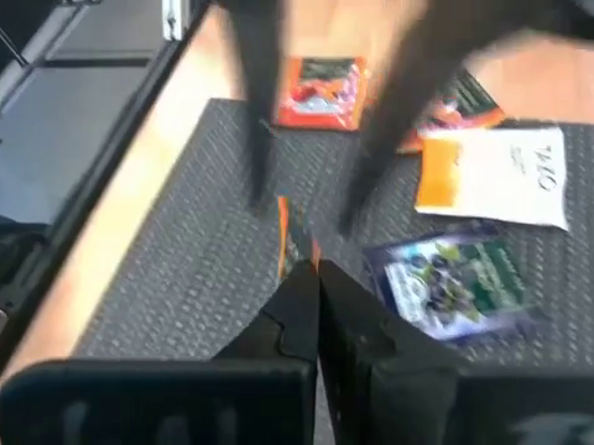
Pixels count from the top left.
> Which is at a greater distance from the camera, pixel (188, 422) or the orange-red sachet at (322, 93)?
A) the orange-red sachet at (322, 93) B) pixel (188, 422)
A)
> Is pixel (167, 333) nearer to the camera than pixel (38, 245), or the other way round?
A) pixel (38, 245) B) pixel (167, 333)
B)
> How far is pixel (361, 279) from me, looking through this camera?
A) 0.62m B) 0.23m C) 1.02m D) 0.38m
B)
> Which one is more in the foreground, pixel (316, 242) or pixel (319, 392)?
A) pixel (319, 392) B) pixel (316, 242)
A)
> How much distance separates the camera from pixel (568, 263)?
A) 0.12m B) 0.40m C) 0.22m
C)
